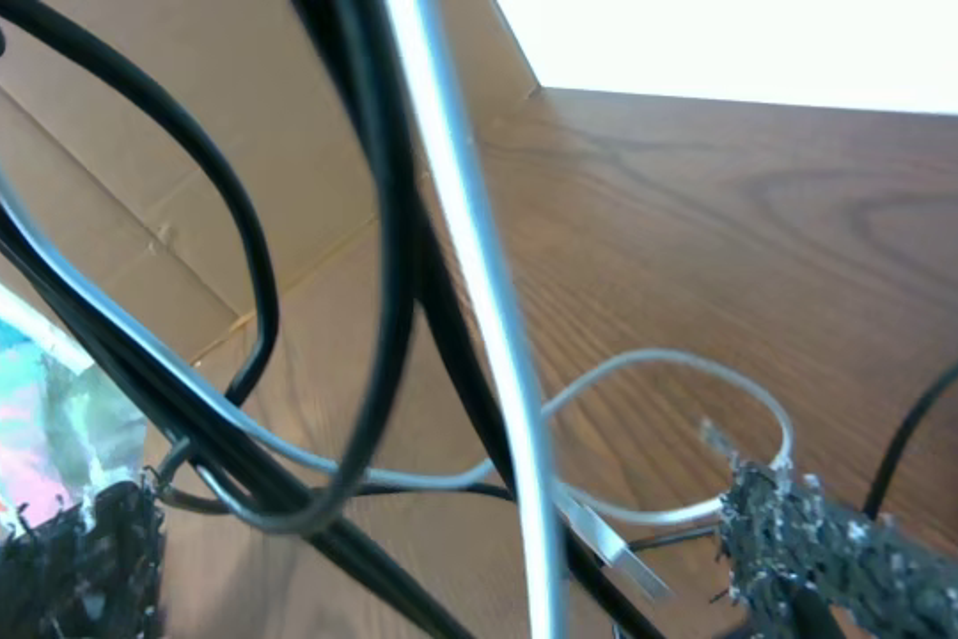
Q: How far apart sideways are the gripper tips and the wooden side board at pixel <760, 236>, and in what direction? [mm] A rough figure will do.
A: right by 244
Q: What distance along the pointing axis separates the jaws from the wooden side board at pixel <760, 236>? [mm] A rough figure will do. Digits only.
A: 333
